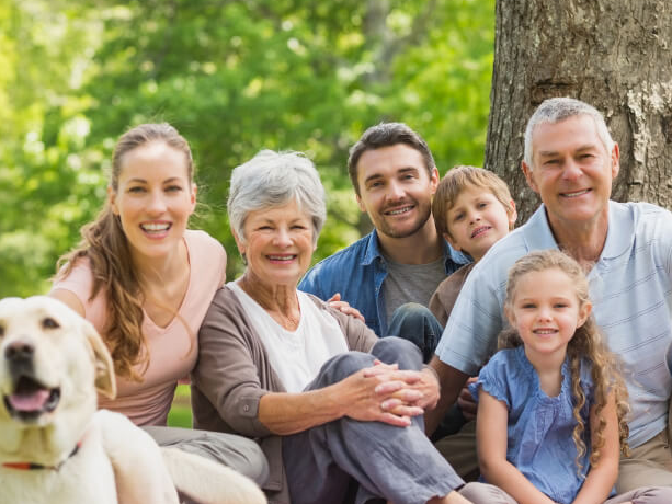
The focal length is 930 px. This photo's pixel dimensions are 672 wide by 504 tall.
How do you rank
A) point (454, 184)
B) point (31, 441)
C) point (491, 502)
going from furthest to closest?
1. point (454, 184)
2. point (491, 502)
3. point (31, 441)

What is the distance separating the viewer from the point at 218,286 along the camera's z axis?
3.82 meters

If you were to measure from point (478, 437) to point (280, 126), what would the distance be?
36.9ft

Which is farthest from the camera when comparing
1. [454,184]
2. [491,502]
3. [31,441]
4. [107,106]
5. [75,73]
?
[75,73]

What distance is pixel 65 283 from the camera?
11.3ft

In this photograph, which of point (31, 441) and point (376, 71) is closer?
point (31, 441)

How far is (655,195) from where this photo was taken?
463 centimetres

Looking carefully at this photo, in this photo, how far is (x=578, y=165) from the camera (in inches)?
151

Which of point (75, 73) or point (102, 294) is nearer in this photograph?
point (102, 294)

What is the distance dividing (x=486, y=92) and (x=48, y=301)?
1068cm

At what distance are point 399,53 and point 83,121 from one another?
18.4ft

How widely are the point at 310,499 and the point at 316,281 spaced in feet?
5.22

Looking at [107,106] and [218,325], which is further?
[107,106]

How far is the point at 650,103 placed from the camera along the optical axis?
4.66 metres

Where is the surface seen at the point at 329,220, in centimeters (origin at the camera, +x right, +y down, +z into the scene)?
(-11, -53, 1587)

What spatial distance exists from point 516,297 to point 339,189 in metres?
10.7

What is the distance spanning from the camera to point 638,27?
468 cm

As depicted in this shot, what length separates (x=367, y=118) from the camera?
1425cm

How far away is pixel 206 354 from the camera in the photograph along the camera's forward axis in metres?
3.56

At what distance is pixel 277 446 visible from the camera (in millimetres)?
3472

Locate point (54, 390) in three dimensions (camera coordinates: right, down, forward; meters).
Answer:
(-0.82, 0.40, 2.66)

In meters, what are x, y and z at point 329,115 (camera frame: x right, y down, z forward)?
(-0.10, -2.04, 13.98)

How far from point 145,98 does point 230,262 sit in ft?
9.96
